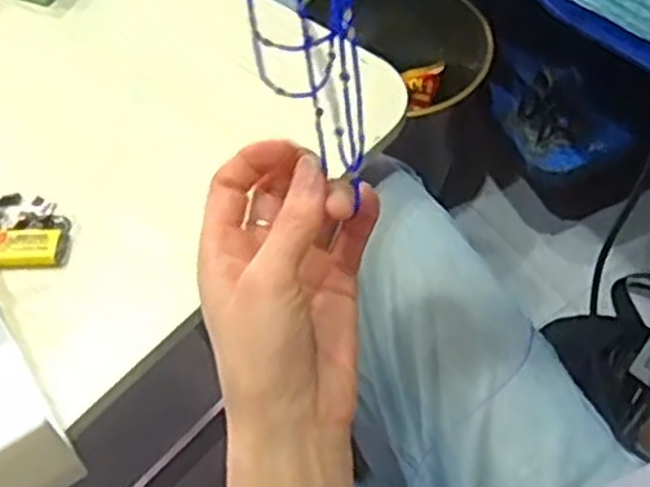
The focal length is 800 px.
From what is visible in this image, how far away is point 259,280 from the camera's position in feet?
1.046

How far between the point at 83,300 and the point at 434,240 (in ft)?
0.778

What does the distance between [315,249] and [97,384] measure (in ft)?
0.516

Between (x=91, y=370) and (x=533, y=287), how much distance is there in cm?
69.7

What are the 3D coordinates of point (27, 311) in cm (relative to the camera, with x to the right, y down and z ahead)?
(-16.2, 3.6, 47.8)

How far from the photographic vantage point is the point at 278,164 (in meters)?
0.359

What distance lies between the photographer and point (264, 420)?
1.053 ft

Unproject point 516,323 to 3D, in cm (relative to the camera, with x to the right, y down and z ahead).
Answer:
(13.9, 5.7, 56.9)

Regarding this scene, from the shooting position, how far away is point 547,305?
1012 millimetres

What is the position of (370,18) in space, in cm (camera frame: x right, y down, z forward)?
(6.2, -29.7, 104.0)

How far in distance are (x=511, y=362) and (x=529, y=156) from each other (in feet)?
1.603

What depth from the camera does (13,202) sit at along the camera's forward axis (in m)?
0.520

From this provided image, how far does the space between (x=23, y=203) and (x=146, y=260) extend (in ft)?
0.291

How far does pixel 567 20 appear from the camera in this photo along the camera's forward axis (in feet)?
2.587

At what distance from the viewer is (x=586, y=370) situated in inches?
38.52

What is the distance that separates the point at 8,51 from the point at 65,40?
0.127ft

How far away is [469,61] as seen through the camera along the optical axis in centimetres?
104.0

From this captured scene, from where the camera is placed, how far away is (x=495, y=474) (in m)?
0.550
